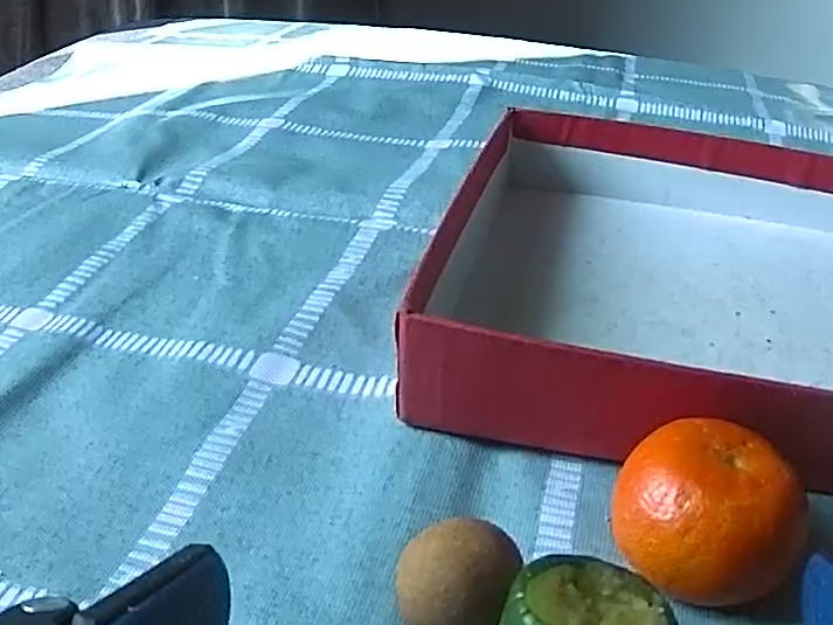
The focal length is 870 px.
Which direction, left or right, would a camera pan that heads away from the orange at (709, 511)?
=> Left.
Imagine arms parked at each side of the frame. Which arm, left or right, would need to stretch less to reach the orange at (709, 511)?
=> Right.
